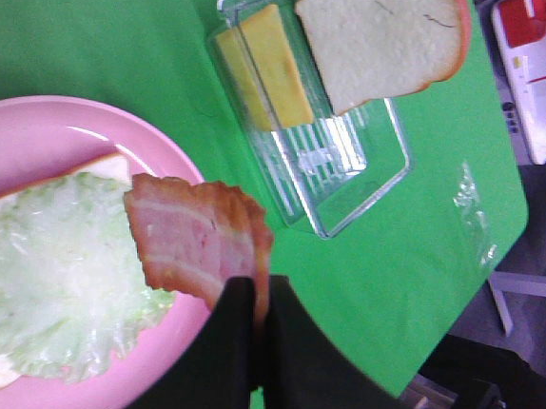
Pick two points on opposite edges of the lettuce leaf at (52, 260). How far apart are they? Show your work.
Physical span ~ 11.5 cm
Opposite edges: (24, 191), (99, 373)
Span in pixels = sqrt((99 - 24)**2 + (373 - 191)**2) = 197 px
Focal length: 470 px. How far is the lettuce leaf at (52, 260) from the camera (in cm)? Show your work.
Distance from the camera = focal length * physical span / span in pixels = 470 * 11.5 / 197 = 27.4 cm
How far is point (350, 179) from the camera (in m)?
0.464
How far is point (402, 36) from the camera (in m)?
0.369
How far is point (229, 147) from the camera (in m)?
0.380
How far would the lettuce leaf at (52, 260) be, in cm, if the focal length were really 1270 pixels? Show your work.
Distance from the camera = focal length * physical span / span in pixels = 1270 * 11.5 / 197 = 74.1 cm
